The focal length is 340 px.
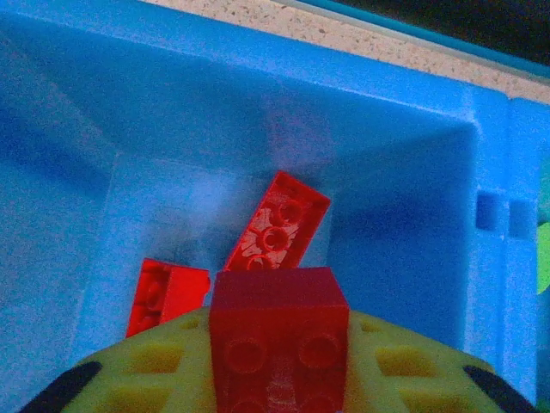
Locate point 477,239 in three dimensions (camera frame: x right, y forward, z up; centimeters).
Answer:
(5.5, 9.1, -0.9)

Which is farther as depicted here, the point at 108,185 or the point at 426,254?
the point at 108,185

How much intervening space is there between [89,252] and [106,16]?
0.12 m

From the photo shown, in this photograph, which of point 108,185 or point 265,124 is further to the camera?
point 108,185

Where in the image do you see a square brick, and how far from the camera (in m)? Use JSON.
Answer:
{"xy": [278, 331], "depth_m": 0.075}

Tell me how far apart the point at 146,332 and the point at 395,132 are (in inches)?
3.55

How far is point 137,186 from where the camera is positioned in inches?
7.08

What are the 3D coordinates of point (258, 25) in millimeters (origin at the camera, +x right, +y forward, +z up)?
(-11, 210, 114)

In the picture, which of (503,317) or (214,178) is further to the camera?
(214,178)

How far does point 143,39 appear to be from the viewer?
0.268 feet

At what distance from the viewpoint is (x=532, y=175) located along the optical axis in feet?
0.31

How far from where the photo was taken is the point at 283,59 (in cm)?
8.6

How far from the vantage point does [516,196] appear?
9.4 centimetres

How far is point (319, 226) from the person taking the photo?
0.19 m

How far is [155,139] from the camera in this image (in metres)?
0.15

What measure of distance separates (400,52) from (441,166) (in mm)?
156

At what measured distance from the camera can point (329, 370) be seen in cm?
7.7

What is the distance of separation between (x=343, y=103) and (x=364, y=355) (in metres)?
0.07
